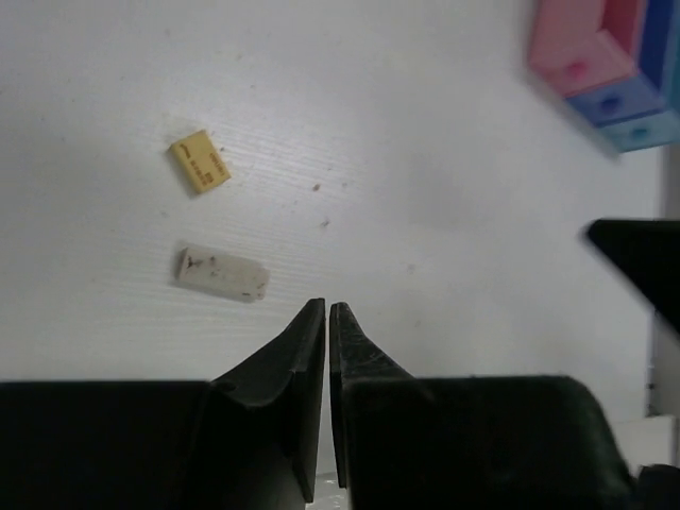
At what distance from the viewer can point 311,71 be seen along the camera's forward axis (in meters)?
0.295

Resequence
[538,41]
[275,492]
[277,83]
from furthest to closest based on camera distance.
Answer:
[538,41]
[277,83]
[275,492]

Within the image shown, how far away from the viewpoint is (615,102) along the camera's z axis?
17.77 inches

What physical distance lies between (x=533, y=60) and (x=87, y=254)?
17.38 inches

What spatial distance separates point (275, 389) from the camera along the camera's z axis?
0.070 metres

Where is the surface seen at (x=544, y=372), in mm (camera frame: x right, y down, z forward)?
(220, 121, 449)

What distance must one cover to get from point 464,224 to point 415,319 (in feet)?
0.332

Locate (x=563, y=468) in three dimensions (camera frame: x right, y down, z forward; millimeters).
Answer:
(16, 15, 30)

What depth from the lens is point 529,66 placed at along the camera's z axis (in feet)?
1.410

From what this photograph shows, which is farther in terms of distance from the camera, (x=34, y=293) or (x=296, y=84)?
(x=296, y=84)

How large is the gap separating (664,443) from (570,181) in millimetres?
436

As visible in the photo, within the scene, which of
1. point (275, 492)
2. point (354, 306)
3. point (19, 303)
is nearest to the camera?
point (275, 492)

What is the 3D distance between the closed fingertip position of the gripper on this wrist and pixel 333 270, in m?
0.156

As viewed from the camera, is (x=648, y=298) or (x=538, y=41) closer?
(x=648, y=298)

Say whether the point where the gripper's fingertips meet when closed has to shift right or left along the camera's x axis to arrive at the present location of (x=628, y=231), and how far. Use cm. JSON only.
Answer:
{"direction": "right", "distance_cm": 15.9}

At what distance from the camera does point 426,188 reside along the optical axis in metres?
0.354

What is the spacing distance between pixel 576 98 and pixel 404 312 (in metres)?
0.331

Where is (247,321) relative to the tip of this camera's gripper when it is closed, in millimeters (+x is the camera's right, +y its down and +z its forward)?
(-56, 23, 120)

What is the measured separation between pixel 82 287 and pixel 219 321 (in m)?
0.077

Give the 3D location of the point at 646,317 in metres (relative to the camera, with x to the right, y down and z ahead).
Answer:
(0.433, 0.080, 0.586)

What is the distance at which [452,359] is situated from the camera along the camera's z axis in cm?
37.2

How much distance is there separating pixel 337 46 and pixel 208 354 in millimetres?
236

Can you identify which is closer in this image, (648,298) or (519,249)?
(648,298)

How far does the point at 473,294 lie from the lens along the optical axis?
38.7 cm

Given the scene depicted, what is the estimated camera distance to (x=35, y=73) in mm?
209

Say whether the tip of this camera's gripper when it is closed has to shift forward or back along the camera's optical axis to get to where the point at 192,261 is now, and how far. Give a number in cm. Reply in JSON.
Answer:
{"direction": "forward", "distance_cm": 9.4}

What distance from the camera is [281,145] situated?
282 millimetres
